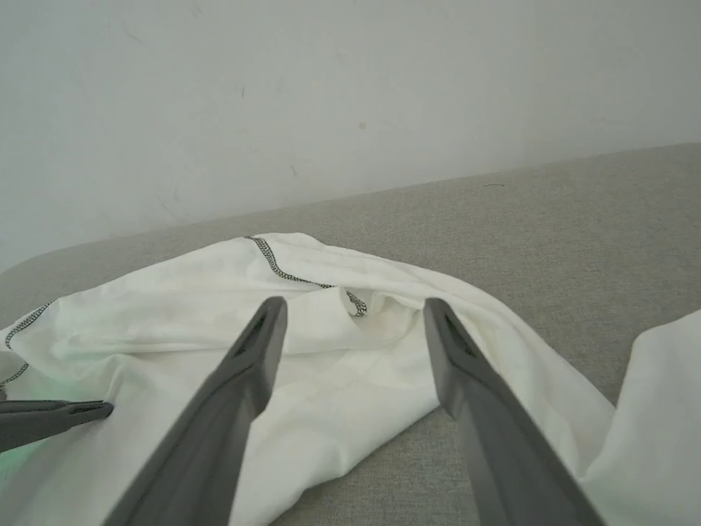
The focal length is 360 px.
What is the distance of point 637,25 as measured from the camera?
15.50 inches

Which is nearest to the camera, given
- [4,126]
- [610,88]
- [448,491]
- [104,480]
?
[448,491]

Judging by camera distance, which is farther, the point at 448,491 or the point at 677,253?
the point at 677,253

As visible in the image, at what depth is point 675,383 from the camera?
0.568ft

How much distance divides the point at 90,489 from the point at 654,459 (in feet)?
1.013

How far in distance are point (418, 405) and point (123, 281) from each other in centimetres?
29.0

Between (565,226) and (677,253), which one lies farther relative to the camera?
(565,226)

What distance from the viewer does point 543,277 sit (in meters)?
0.257

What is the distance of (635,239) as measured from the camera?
267 mm

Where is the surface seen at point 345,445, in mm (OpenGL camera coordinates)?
(-3, -96, -188)

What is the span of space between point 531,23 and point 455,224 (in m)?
0.280

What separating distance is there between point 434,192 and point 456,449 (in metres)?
0.287

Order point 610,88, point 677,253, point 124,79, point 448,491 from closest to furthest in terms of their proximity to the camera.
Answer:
point 448,491 < point 677,253 < point 610,88 < point 124,79

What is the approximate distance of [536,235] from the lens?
0.970ft

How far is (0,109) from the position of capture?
56.0 cm

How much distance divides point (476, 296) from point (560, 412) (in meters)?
0.079

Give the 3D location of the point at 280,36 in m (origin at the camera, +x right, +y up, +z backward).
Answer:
(-0.088, 0.284, -0.448)

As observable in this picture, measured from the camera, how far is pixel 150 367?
0.276 m

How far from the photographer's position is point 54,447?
0.809 feet

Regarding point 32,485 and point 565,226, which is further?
point 565,226

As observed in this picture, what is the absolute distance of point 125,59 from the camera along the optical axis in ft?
1.598

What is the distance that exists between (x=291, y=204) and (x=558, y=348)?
48.6 cm

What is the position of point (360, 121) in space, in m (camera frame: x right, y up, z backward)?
(0.014, 0.200, -0.510)
